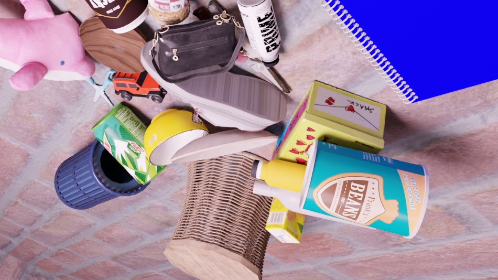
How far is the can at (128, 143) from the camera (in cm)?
91.1
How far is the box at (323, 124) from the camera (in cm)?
76.3
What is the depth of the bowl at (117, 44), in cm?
74.2
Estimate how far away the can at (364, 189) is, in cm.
64.8
